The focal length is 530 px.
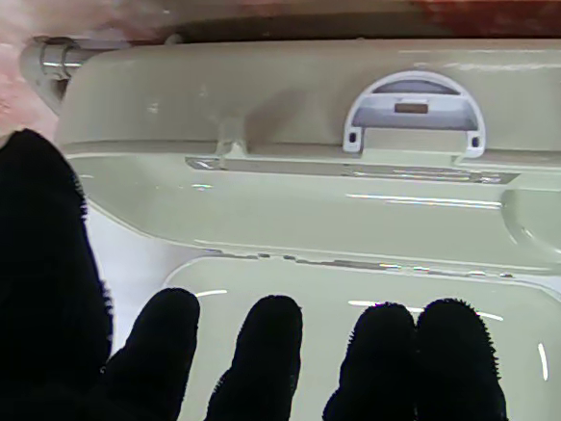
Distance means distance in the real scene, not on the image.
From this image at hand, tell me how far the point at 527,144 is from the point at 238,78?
8.8 cm

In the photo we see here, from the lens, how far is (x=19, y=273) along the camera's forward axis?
0.214 feet

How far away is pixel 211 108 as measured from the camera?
0.172m

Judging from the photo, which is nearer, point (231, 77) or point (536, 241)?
point (231, 77)

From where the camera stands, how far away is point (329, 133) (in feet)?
0.553

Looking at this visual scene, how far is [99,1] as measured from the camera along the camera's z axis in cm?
20.7

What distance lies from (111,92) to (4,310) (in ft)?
0.435

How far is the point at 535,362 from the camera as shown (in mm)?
383

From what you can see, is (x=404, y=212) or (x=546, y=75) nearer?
(x=546, y=75)

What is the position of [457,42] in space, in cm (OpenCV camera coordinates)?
(5.4, -5.2, 17.7)

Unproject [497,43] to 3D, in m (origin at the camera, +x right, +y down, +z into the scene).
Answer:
(0.066, -0.052, 0.179)

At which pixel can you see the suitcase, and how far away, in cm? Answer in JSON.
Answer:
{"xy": [409, 134], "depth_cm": 16.7}

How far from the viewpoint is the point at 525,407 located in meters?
0.385

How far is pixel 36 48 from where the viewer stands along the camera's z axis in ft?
0.744

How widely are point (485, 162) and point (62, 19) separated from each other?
0.178 metres

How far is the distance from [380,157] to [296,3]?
0.081m

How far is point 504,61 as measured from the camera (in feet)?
0.576

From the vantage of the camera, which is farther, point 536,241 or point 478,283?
point 478,283
